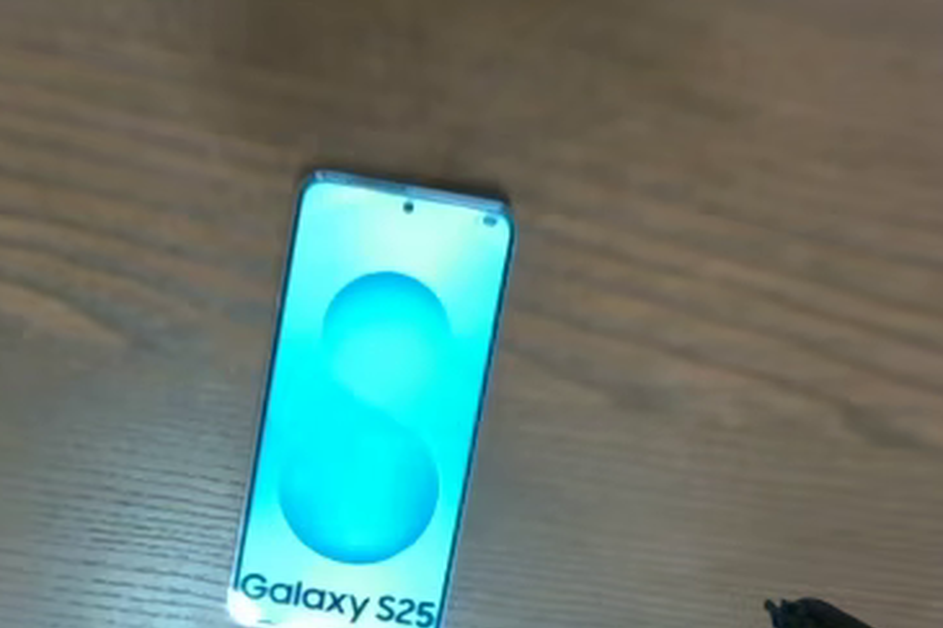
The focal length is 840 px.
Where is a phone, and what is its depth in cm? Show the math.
Location: (401, 246)
Endpoints: (267, 392), (475, 431)
Size in pixels = √((475 - 267)² + (431 - 392)²) = 212 px
True size ≈ 6.8 cm
Distance from the camera = focal length · true size / size in pixels = 840 · 6.8 / 212 = 26.9 cm
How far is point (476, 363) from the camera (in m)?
0.27
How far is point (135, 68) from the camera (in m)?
0.26
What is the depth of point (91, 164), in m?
0.26
